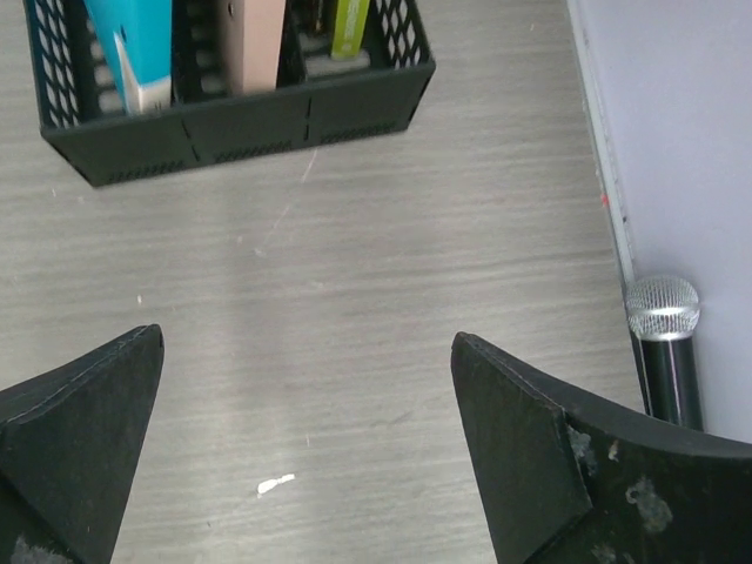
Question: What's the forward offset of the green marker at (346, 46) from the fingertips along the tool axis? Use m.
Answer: Roughly 0.319 meters

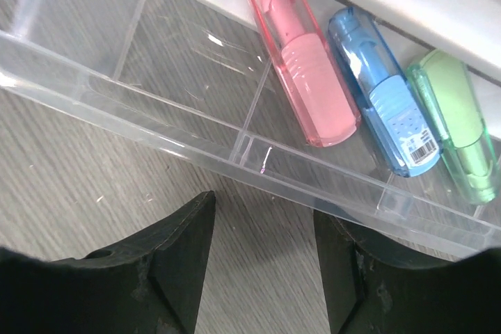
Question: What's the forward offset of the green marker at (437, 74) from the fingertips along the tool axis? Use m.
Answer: Roughly 0.043 meters

